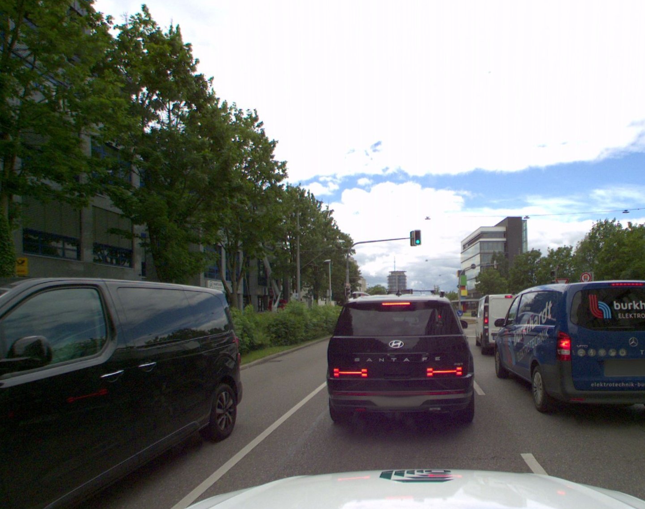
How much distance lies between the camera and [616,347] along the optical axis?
186 inches

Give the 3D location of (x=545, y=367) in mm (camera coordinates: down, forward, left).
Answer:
(1496, 5347, -3035)

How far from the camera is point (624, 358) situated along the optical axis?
4688mm

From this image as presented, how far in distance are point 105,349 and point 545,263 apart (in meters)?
62.0

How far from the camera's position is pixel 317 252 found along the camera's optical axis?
45899 millimetres

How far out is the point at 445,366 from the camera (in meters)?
4.76

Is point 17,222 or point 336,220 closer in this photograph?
point 17,222

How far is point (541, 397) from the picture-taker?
213 inches

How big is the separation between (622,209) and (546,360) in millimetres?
38079

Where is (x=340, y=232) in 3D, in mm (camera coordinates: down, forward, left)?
(-2855, 59592, -2854)

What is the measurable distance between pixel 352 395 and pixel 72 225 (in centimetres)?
2154

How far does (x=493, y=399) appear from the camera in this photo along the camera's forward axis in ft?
21.0

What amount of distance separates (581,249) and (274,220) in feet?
154

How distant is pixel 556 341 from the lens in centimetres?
513

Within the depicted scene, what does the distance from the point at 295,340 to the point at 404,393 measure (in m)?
14.4

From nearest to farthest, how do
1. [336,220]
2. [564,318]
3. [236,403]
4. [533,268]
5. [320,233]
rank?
1. [564,318]
2. [236,403]
3. [320,233]
4. [336,220]
5. [533,268]

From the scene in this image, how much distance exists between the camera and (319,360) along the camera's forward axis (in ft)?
44.2

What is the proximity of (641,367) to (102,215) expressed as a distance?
82.6 feet

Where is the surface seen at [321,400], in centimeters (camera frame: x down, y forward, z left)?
(232, 693, -2)

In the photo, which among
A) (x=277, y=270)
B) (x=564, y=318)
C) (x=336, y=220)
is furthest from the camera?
(x=336, y=220)

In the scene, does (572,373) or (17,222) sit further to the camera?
(17,222)

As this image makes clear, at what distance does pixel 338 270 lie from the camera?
62.7m

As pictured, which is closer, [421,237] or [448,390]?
[448,390]
